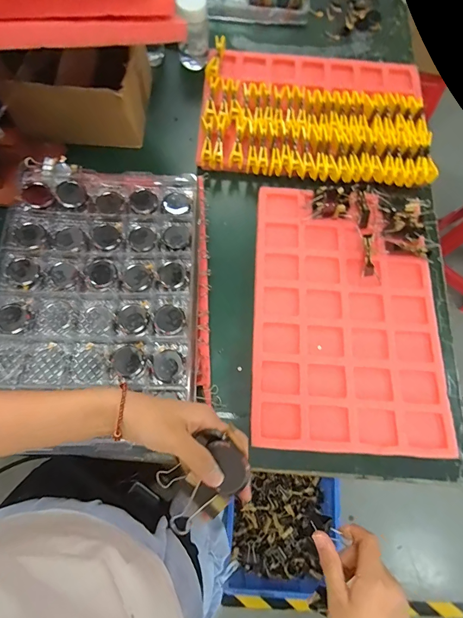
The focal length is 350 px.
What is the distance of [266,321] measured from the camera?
0.622m

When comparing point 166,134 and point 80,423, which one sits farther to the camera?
point 166,134

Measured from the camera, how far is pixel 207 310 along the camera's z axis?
0.621 metres

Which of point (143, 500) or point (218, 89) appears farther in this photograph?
point (218, 89)

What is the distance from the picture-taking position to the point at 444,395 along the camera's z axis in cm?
58.7

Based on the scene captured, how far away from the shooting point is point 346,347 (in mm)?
612

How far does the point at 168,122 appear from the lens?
804 mm

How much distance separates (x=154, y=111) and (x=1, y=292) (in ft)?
1.768

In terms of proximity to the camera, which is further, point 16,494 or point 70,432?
point 16,494

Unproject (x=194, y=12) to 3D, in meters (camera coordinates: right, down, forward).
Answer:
(-0.080, -0.635, 0.741)

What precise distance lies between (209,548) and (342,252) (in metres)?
0.564

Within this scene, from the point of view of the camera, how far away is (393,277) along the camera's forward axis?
26.00 inches

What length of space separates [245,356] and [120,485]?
11.34 inches

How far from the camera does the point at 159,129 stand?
2.606ft

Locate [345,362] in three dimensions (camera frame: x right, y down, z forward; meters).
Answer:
(0.200, 0.093, 0.604)

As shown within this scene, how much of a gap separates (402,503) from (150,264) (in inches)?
53.60

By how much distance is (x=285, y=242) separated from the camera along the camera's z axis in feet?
2.223

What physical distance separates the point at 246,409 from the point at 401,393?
0.263 meters

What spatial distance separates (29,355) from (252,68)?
2.672 feet

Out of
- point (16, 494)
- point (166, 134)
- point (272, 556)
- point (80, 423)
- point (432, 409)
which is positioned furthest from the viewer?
point (272, 556)

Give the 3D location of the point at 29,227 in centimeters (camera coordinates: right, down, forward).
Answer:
(-32.6, -13.1, 55.8)

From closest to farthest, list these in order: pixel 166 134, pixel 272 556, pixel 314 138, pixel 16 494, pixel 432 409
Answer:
pixel 16 494, pixel 432 409, pixel 314 138, pixel 166 134, pixel 272 556

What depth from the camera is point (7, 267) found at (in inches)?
20.99
